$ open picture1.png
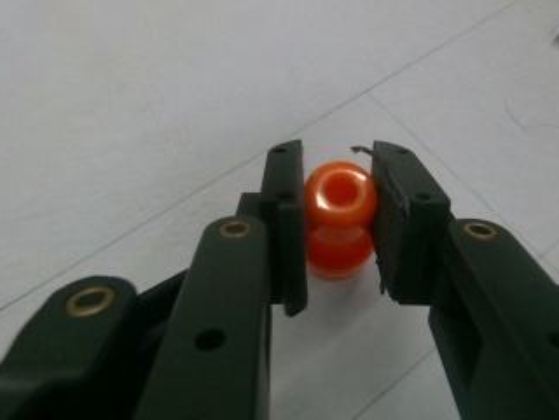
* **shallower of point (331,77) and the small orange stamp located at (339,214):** small orange stamp located at (339,214)
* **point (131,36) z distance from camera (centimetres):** 18.6
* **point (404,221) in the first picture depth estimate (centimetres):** 8.3
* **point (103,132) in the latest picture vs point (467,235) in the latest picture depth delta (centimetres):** 8.6
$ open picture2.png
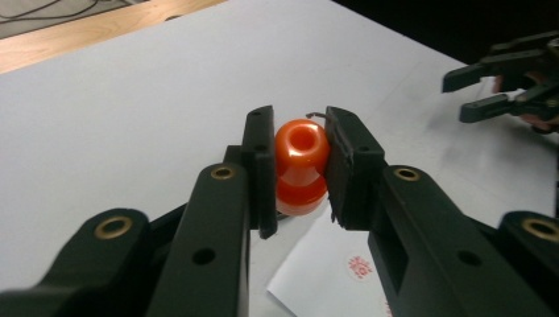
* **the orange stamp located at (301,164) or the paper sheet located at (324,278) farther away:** paper sheet
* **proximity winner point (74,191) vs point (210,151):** point (74,191)
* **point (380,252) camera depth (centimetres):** 7.8
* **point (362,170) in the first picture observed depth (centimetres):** 10.5
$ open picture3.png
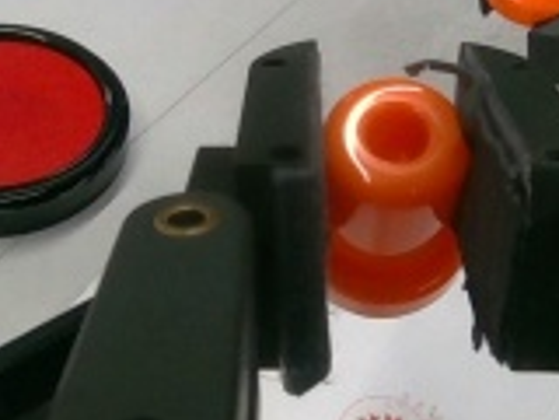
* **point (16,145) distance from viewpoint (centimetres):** 20.3
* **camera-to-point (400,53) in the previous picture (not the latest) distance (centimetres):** 44.0
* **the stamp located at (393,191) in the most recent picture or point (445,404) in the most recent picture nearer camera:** stamp located at (393,191) in the most recent picture
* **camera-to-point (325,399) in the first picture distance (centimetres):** 10.6
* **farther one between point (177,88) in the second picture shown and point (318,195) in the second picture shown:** point (177,88) in the second picture shown
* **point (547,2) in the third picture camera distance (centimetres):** 19.6
